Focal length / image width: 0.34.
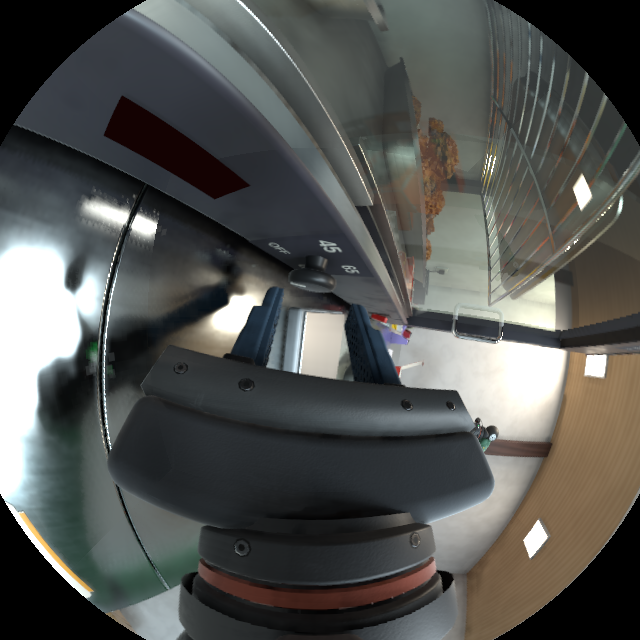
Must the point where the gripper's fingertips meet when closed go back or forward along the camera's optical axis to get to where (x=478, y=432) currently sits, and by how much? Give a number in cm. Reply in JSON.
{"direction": "forward", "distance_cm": 60.6}

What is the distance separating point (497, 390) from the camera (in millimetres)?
1306

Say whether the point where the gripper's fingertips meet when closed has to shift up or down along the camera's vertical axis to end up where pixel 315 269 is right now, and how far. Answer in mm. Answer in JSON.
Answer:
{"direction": "up", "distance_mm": 24}

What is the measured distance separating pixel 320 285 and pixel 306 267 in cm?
1.7

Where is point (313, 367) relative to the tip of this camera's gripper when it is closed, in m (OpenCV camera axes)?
(-0.004, 0.058, 0.074)

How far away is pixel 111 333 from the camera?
2.83 inches

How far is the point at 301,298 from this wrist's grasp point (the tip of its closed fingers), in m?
0.075

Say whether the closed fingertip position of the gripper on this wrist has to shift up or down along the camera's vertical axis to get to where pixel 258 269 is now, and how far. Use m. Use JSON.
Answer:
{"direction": "up", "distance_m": 0.031}

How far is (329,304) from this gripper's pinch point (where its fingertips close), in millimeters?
136

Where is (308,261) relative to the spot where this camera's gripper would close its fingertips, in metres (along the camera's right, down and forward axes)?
(-0.004, -0.030, -0.012)

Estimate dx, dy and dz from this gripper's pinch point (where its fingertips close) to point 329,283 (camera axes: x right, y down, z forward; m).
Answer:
(0.009, -0.014, -0.018)

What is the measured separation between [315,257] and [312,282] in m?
0.019

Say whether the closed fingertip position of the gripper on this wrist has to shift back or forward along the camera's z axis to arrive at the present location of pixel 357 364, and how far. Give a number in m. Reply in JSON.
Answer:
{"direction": "back", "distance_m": 0.039}

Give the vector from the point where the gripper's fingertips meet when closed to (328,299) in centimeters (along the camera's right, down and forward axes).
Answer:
(1.4, -1.8, 13.0)

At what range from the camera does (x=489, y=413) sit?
1.303 metres

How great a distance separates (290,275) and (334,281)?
1.12 inches

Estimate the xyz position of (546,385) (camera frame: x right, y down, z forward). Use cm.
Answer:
(191.5, 55.4, 107.9)

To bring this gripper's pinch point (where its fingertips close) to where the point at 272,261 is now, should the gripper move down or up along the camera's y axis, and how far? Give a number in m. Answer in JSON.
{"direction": "up", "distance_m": 0.040}

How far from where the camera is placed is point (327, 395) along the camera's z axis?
6.1 centimetres

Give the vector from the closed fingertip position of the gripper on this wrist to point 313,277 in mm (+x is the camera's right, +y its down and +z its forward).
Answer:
(-1, -17, -23)
